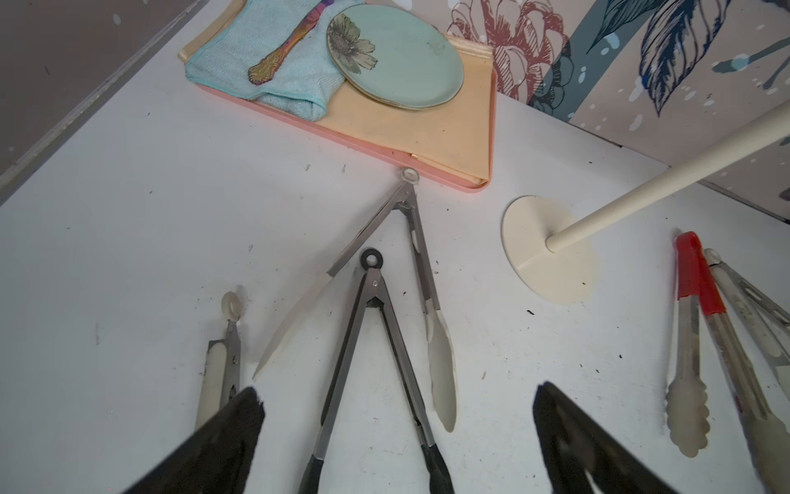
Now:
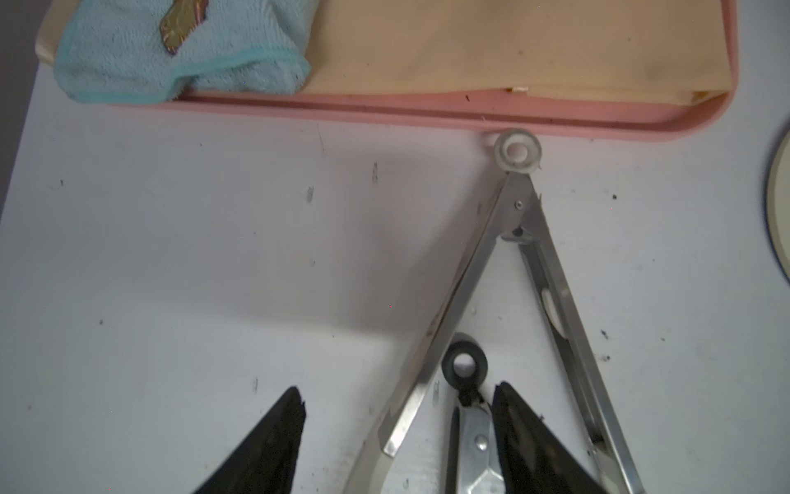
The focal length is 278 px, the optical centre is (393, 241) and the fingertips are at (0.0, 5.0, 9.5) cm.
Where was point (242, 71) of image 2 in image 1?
[291, 102]
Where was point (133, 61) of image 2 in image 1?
[231, 77]
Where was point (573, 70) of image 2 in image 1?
[436, 155]
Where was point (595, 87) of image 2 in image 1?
[443, 164]
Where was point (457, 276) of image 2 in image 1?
[375, 215]
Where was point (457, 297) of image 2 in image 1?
[374, 220]
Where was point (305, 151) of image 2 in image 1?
[309, 148]
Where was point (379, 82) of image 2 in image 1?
[354, 132]
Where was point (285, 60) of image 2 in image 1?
[318, 105]
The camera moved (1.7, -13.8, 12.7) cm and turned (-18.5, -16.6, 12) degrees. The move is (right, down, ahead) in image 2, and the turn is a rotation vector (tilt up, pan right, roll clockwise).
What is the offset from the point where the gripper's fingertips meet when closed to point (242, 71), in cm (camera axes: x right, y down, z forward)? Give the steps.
Match in image 1: (291, 102)
Lens distortion: small, but non-square pixels can throw off triangulation
Depth by eye ≈ 15.1 cm
Right of the camera ≈ -8.2 cm
Down from the camera ≈ -8.7 cm
From the fingertips = (right, down, depth) - fingertips = (-8.2, -8.7, 15.1) - (0.0, 5.0, 9.5) = (-8.2, -13.7, 5.6) cm
Between the fingers? no
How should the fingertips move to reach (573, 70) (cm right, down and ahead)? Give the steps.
Match in image 1: (436, 155)
Lens distortion: small
Corrected for the turn = (436, 155) rotated by (18.5, 16.6, -12) degrees = (506, 7)
Disparity in x = 506 - 573 = -67 px
Pixels from centre = 506 - 393 = 113 px
Depth = (focal length × move right - pixels from centre × move ahead) / disparity = (278 × 1.7 - 113 × 12.7) / (-67) = (472.6 - 1435.1) / (-67) = -962.5 / (-67) = 14.4 cm
Right of the camera ≈ 9.4 cm
Down from the camera ≈ -8.3 cm
From the fingertips = (right, down, depth) - fingertips = (9.4, -8.3, 14.4) - (0.0, 5.0, 9.5) = (9.4, -13.3, 4.9) cm
Between the fingers? no
